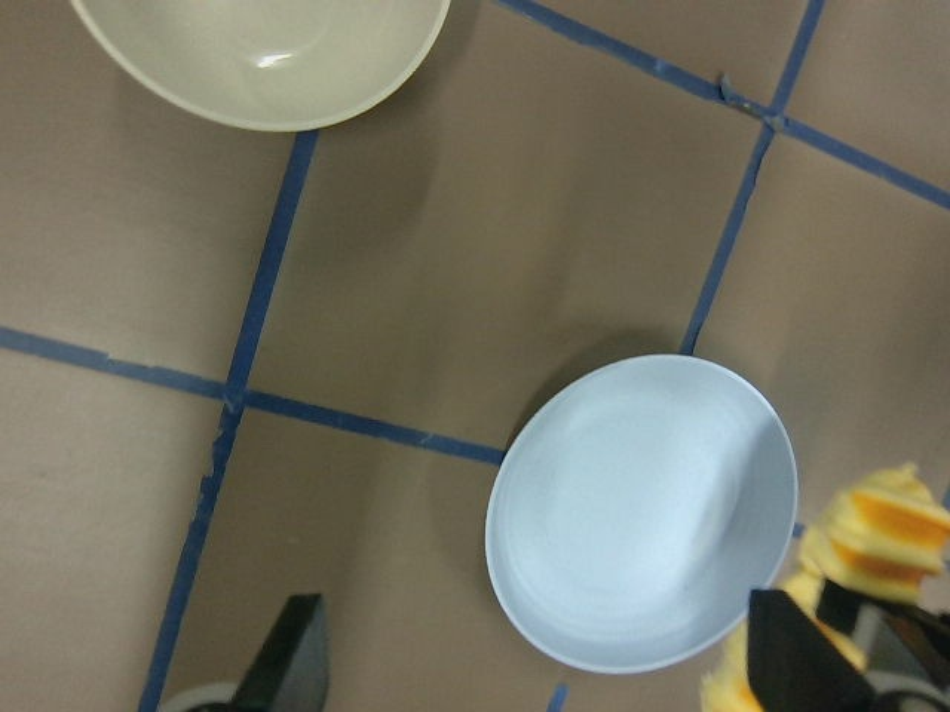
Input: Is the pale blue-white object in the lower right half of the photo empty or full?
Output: It is empty.
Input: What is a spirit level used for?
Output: A spirit level is used to check whether a surface is perfectly horizontal or vertical.
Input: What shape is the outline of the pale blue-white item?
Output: Its outline is rounded, close to an oval.
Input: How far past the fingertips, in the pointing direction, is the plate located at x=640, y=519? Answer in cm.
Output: 26.5 centimetres
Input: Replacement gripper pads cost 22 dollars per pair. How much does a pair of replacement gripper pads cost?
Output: 22 dollars
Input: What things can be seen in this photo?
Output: Two dishes, blue tape lines, a yellow and orange item, dark gripper fingers
